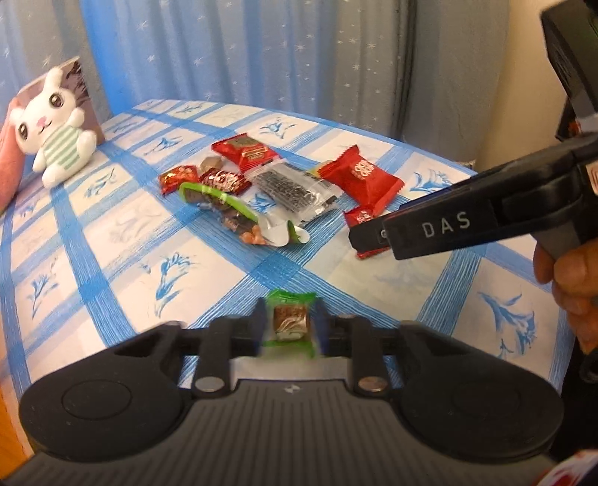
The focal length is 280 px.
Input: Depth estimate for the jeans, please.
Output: The camera can't see the jeans from here.
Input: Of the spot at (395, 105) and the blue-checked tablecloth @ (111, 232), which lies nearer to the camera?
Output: The blue-checked tablecloth @ (111, 232).
